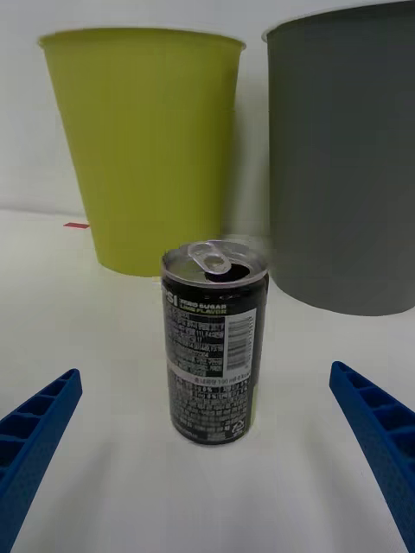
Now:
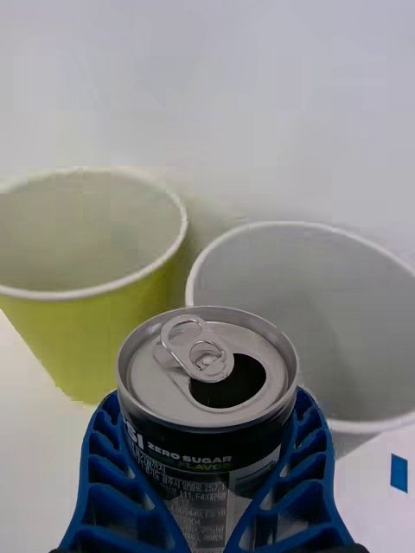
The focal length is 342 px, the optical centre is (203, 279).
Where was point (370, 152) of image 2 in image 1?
out of view
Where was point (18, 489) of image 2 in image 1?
[71, 325]
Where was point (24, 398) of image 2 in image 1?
[70, 276]
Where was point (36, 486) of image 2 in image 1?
[92, 324]
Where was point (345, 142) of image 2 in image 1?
out of view
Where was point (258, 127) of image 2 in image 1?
out of view
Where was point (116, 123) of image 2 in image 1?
[169, 8]
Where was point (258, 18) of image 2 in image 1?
out of view
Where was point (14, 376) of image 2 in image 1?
[57, 265]
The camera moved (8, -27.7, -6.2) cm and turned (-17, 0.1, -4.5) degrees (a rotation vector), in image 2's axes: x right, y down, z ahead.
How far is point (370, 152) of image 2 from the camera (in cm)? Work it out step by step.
Match in image 1: out of view, so can't triangulate
Estimated depth ≈ 29.1 cm
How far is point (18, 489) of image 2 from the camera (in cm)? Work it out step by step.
Match in image 1: (71, 325)
Lens distortion: too large to triangulate
Estimated depth ≈ 35.2 cm
